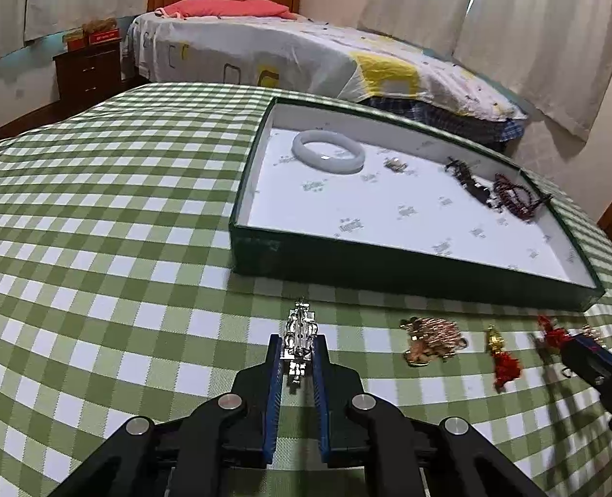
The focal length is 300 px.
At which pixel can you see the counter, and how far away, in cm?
[80, 273], 13.9 cm

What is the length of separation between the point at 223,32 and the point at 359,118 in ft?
2.41

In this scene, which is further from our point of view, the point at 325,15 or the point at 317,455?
the point at 325,15

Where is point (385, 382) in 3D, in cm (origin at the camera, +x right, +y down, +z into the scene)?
(3.9, 6.4, 13.0)

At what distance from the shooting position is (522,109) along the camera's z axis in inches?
48.58

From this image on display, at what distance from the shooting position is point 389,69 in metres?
0.53

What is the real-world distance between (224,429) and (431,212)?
9.23 inches

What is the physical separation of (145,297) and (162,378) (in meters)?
0.05

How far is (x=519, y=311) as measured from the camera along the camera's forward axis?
18.3 cm

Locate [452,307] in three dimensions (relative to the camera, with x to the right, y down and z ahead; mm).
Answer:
(94, 36, 173)

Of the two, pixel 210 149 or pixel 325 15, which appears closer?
pixel 210 149

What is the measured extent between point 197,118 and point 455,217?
11.43 inches

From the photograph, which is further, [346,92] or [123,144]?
[346,92]

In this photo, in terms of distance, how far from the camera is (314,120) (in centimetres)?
30.0

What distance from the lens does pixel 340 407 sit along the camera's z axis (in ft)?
0.24

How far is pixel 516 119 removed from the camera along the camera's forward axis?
118.0 cm

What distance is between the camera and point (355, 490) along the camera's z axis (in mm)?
92

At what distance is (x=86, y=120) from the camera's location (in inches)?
11.06
